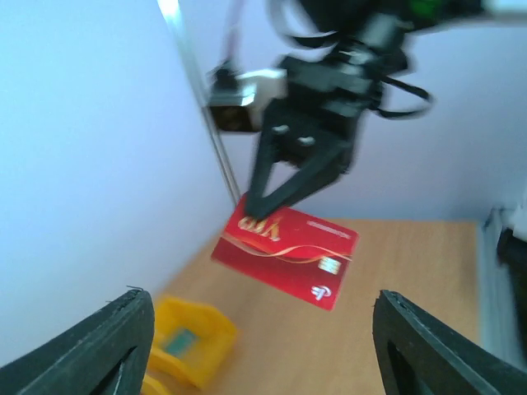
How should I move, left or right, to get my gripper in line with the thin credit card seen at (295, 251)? Right
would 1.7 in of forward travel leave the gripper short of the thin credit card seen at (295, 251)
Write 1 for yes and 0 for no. 1
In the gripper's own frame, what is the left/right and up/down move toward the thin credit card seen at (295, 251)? 0.8 in right and 2.1 in down
